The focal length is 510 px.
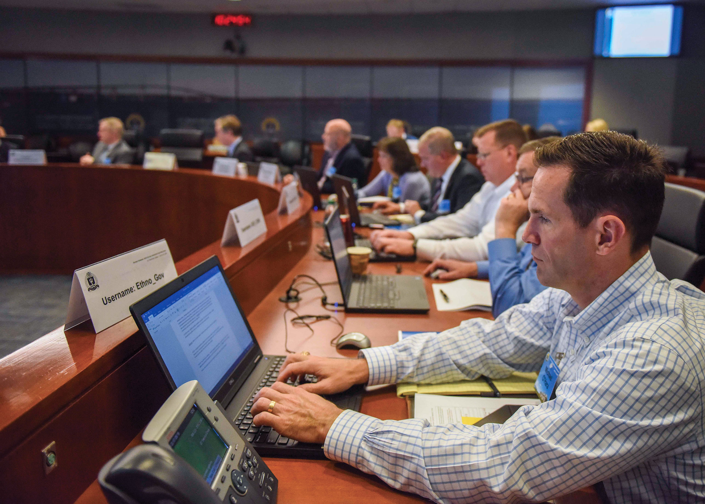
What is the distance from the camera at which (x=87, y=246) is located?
4168 mm

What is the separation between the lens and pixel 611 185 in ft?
2.75

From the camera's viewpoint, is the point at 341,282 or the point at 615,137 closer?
the point at 615,137

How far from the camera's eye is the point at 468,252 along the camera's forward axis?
239cm

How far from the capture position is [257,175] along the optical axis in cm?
401

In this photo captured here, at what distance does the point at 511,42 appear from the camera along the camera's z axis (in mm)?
7914

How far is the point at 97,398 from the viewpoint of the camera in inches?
30.2

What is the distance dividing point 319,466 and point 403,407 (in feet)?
0.90

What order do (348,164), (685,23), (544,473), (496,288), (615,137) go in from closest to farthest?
(544,473) < (615,137) < (496,288) < (348,164) < (685,23)

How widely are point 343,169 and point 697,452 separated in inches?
170

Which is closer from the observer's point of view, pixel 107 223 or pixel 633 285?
pixel 633 285

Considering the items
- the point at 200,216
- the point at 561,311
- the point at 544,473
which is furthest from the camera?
the point at 200,216

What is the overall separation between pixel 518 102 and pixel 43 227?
6875mm

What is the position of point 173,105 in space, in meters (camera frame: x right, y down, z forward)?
(-3.06, -2.50, 8.65)

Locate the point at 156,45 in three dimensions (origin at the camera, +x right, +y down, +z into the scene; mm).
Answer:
(-3326, -3489, 8578)

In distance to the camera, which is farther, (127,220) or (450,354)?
(127,220)

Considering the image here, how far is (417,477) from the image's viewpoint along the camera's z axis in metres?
0.80

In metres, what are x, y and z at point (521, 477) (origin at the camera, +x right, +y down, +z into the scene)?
(0.25, 0.33, 0.74)

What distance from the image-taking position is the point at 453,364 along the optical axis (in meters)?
1.18

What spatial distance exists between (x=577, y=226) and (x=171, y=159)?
161 inches

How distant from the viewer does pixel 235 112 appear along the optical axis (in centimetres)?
868

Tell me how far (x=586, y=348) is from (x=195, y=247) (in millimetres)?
3596

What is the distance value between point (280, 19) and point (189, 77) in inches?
72.0
